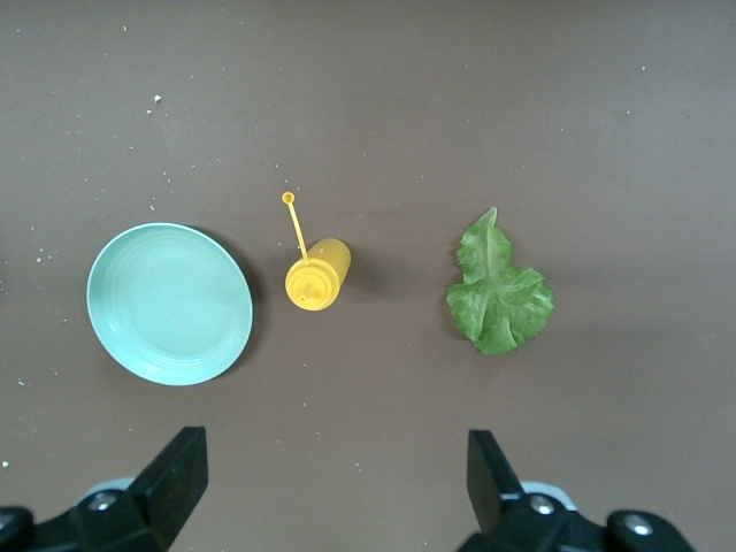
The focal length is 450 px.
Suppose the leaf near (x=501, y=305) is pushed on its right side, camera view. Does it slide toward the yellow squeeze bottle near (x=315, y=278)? Yes
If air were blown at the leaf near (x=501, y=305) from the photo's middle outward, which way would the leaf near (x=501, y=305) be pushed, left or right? Right
